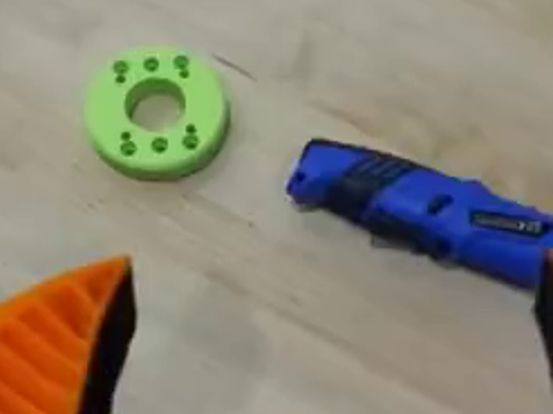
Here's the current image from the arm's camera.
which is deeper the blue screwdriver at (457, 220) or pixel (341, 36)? Pixel (341, 36)
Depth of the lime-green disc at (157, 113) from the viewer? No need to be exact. Around 536 mm
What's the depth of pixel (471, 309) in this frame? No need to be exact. Around 497 mm
